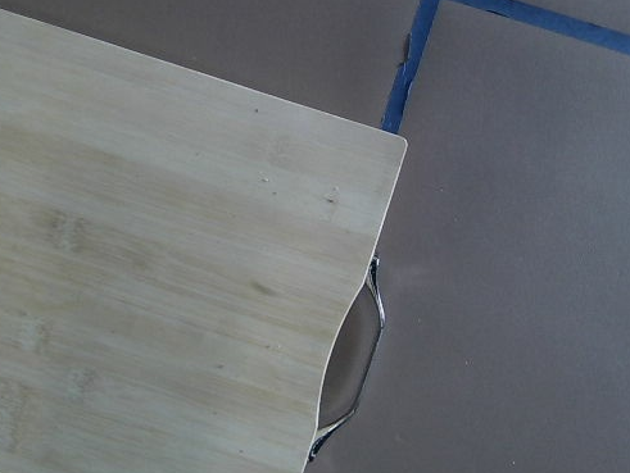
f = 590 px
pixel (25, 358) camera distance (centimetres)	32.3
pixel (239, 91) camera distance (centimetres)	31.5
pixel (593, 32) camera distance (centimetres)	32.1
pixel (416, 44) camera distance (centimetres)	32.1
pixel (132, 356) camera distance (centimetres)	32.2
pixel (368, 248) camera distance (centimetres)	31.9
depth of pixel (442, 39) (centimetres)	32.1
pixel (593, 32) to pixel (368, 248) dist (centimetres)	17.0
